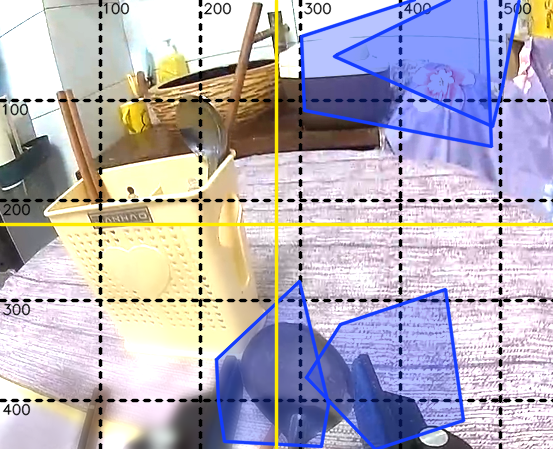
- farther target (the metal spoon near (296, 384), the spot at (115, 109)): The spot at (115, 109)
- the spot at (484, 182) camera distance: 46 cm
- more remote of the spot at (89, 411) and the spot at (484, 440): The spot at (89, 411)
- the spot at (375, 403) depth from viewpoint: 8 cm
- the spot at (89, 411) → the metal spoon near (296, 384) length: 24 cm
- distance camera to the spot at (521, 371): 22 cm
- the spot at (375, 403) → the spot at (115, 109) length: 125 cm
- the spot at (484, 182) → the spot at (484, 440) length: 38 cm
